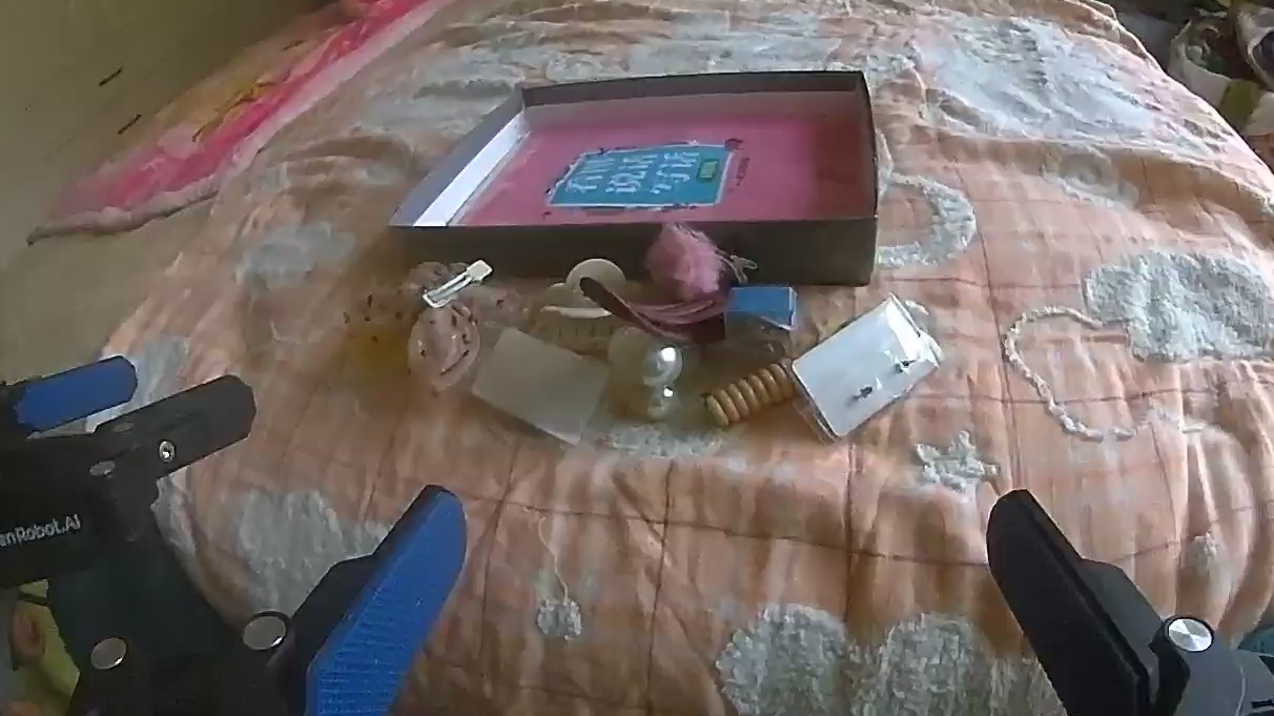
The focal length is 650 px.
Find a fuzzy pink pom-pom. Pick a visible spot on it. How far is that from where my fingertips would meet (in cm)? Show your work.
Where the fingertips would meet: at (732, 495), depth ≈ 12.9 cm
Fuzzy pink pom-pom: at (681, 260), depth ≈ 30.8 cm
Ahead = object depth - fingertip depth = 30.8 - 12.9 = 17.9 cm
Right of the fingertips ≈ -2.3 cm
Down from the fingertips ≈ -6.4 cm
Distance = sqrt(ahead^2 + right^2 + down^2) = sqrt(17.9^2 + (-2.3)^2 + (-6.4)^2) = 19.1 cm
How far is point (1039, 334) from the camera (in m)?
0.31
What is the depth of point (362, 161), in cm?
54.2
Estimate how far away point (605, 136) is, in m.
0.51
